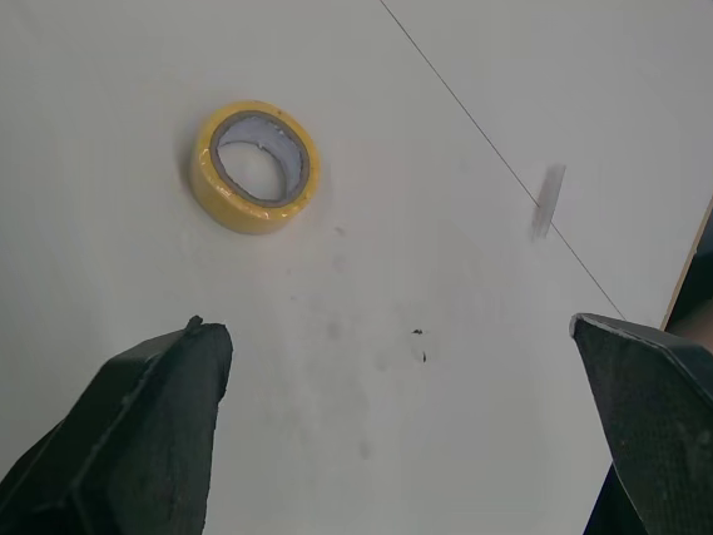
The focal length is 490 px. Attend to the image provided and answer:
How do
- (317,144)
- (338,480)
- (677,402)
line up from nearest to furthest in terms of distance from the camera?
(677,402) → (338,480) → (317,144)

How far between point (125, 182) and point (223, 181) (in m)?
0.035

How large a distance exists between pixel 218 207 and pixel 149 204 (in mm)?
25

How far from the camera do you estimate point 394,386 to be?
0.696 feet

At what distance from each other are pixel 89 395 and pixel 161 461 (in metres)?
0.013

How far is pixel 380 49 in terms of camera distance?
0.257 meters

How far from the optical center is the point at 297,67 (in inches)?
8.97

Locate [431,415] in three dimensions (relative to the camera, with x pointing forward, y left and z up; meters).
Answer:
(0.218, -0.033, -0.066)

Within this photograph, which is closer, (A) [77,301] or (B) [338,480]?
(A) [77,301]

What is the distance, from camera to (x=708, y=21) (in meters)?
0.478

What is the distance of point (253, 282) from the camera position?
0.193 m

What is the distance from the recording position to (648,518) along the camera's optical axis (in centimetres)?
7.4

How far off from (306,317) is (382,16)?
0.168 m

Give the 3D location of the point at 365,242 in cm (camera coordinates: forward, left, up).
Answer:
(22.3, -0.4, 1.1)

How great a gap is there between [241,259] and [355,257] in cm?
5.1

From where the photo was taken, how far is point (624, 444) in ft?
0.266

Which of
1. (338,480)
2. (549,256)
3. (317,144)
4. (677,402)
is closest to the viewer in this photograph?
(677,402)

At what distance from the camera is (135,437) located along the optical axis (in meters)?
0.061

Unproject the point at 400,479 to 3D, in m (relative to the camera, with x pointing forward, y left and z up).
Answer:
(0.202, -0.018, -0.088)

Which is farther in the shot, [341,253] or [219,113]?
[341,253]

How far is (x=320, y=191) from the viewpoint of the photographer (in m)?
0.217

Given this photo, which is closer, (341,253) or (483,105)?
(341,253)

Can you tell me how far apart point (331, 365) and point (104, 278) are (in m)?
0.089
